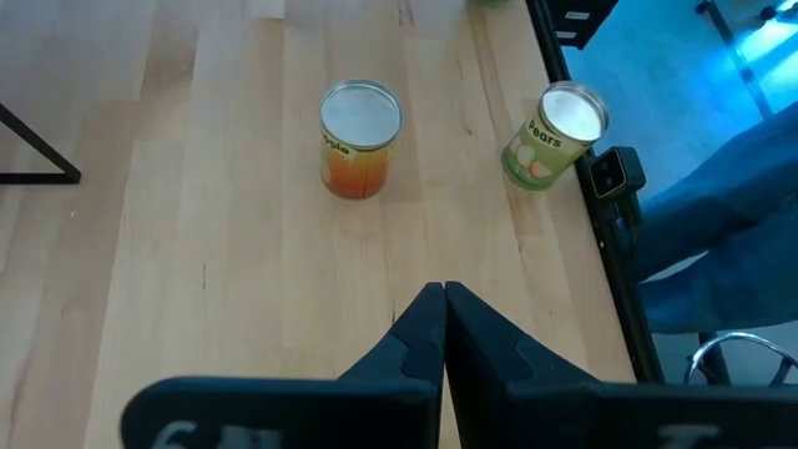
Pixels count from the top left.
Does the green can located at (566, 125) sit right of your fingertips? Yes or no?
Yes.
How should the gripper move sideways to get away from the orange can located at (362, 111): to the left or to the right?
Right.
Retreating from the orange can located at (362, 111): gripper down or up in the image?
Down.
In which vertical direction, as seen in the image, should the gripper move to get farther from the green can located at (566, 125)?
Down.
